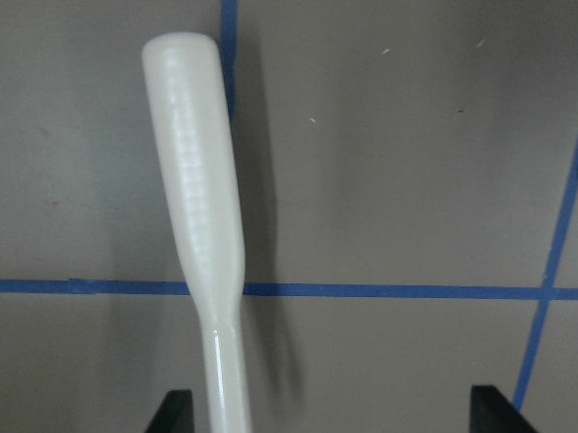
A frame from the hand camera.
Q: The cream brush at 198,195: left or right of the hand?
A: The answer is left.
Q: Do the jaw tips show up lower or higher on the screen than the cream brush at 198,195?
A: The jaw tips are lower in the picture.
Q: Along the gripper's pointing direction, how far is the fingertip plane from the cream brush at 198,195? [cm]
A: Close to 8.6 cm.
